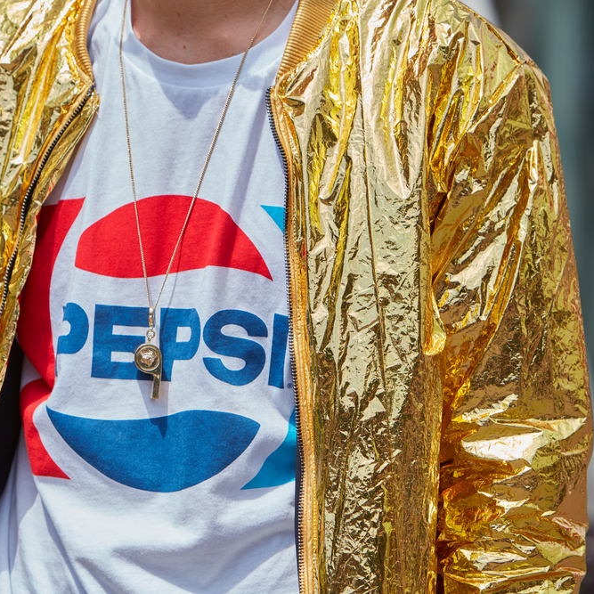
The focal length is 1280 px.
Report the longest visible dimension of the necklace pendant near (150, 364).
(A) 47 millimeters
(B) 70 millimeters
A
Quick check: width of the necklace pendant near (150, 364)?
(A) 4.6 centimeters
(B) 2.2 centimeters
B
